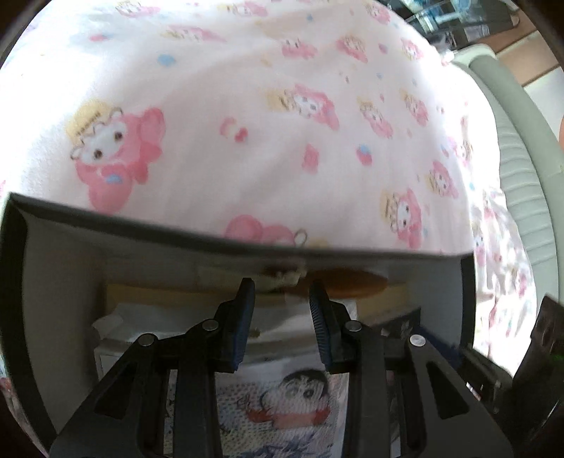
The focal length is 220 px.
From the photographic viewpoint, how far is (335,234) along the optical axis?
0.661 ft

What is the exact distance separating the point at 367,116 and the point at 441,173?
0.214 metres

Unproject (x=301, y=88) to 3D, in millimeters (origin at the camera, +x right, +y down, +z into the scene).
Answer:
(25, -179, 231)

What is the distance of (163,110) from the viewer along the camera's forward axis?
0.437ft

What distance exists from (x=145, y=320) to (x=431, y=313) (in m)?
0.256

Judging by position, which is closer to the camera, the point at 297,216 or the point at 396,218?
the point at 297,216

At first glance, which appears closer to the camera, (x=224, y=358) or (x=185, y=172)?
(x=224, y=358)

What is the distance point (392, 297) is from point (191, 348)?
19.5cm

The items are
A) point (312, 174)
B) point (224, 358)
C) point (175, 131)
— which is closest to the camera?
point (224, 358)

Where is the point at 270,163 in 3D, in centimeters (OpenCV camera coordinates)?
(-0.9, -5.7, 18.0)

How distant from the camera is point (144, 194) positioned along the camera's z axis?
0.411ft

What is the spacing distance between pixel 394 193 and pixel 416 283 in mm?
124

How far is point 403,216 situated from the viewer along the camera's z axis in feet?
0.845

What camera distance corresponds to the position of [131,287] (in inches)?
3.91

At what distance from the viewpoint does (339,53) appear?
0.303 meters

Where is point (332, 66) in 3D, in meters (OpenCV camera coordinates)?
(0.088, -0.281, 0.286)

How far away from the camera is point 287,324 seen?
0.127 m

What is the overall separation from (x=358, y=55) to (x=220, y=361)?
0.526 meters

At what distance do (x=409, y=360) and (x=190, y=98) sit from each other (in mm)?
219

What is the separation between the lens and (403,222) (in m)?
0.255

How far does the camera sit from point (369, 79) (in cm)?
33.2

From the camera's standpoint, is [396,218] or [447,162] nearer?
[396,218]

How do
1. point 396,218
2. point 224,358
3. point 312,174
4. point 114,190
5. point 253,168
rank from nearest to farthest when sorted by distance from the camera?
1. point 224,358
2. point 114,190
3. point 253,168
4. point 312,174
5. point 396,218
